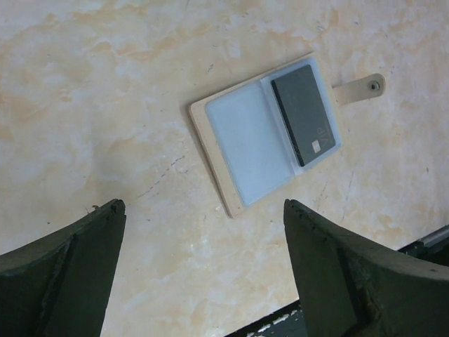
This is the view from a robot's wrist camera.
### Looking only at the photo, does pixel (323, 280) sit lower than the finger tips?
yes

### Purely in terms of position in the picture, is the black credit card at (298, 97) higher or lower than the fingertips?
higher

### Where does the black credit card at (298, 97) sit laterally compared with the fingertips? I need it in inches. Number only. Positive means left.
-3.5

